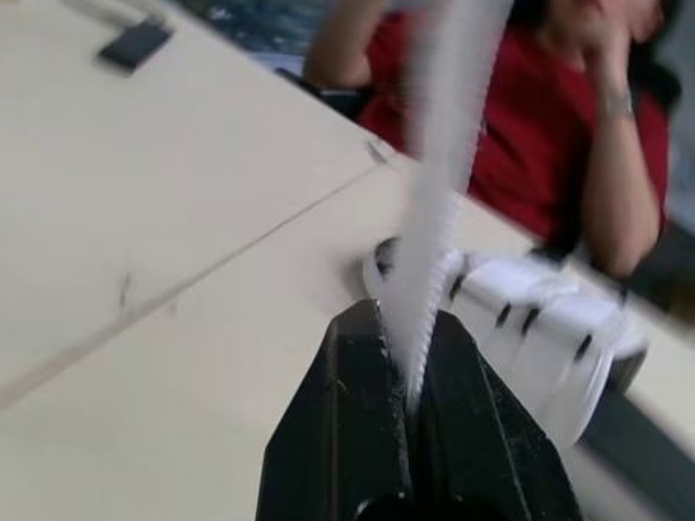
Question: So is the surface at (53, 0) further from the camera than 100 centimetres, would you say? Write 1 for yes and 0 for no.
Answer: 0

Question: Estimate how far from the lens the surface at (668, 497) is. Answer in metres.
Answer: 0.282 metres

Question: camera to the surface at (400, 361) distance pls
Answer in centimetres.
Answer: 7.3 centimetres

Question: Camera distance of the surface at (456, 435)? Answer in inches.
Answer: 2.5 inches

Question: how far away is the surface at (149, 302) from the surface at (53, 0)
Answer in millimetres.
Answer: 354 millimetres

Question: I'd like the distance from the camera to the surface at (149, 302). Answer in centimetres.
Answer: 25.8 centimetres

